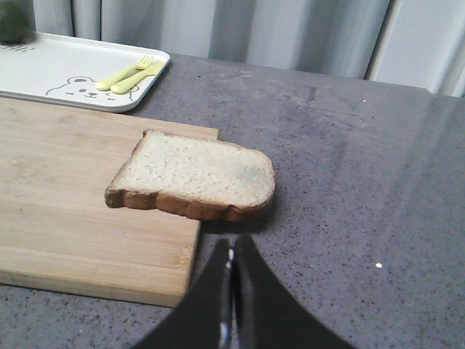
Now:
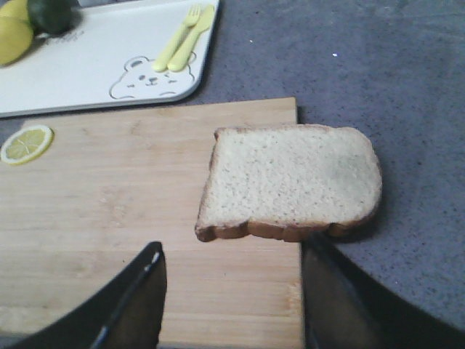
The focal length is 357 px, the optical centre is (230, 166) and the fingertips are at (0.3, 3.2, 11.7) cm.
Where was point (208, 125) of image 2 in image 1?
[138, 130]
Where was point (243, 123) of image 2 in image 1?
[170, 132]
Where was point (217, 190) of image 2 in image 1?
[135, 168]
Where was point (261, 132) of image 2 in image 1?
[185, 139]
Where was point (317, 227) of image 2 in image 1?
[217, 205]
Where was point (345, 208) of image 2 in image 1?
[243, 198]
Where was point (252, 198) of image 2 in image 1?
[166, 178]
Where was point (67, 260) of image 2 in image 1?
out of view
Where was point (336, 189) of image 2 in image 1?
[238, 185]
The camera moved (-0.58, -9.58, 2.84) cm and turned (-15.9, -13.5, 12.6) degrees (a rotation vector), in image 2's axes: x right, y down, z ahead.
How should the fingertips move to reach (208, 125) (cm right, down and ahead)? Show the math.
Same point in image 1: (138, 130)
Lens distortion: small
Without the rotation = (138, 130) rotated by (15.9, 13.5, -12.6) degrees = (204, 41)
Disparity in y = 41 − 125 = -84 px
Pixels from centre = 41 − 166 = -125 px
Depth = (focal length × move down − pixels from centre × move ahead) ÷ disparity = (357 × (-9.58) − (-125) × 2.84) ÷ (-84) = (-3420.06 − (-355)) ÷ (-84) = -3065.06 ÷ (-84) = 36.5 cm
Right of the camera = (x − centre x) × depth ÷ focal length = (208 − 230) × 36.5 ÷ 357 = -2.2 cm
Down from the camera = (y − centre y) × depth ÷ focal length = (125 − 166) × 36.5 ÷ 357 = -4.2 cm
Offset = (right, down, depth) − fingertips = (-2.2, -4.2, 36.5) − (0.3, 3.2, 11.7) = (-2.5, -7.4, 24.8) cm
Between the fingers? no
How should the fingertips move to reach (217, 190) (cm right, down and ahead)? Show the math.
Same point in image 1: (135, 168)
Lens distortion: small
Without the rotation = (135, 168) rotated by (15.9, 13.5, -12.6) degrees = (211, 80)
Disparity in y = 80 − 190 = -110 px
Pixels from centre = 80 − 166 = -86 px
Depth = (focal length × move down − pixels from centre × move ahead) ÷ disparity = (357 × (-9.58) − (-86) × 2.84) ÷ (-110) = (-3420.06 − (-244.24)) ÷ (-110) = -3175.82 ÷ (-110) = 28.9 cm
Right of the camera = (x − centre x) × depth ÷ focal length = (217 − 230) × 28.9 ÷ 357 = -1.1 cm
Down from the camera = (y − centre y) × depth ÷ focal length = (190 − 166) × 28.9 ÷ 357 = 1.9 cm
Offset = (right, down, depth) − fingertips = (-1.1, 1.9, 28.9) − (0.3, 3.2, 11.7) = (-1.4, -1.3, 17.2) cm
Between the fingers? no
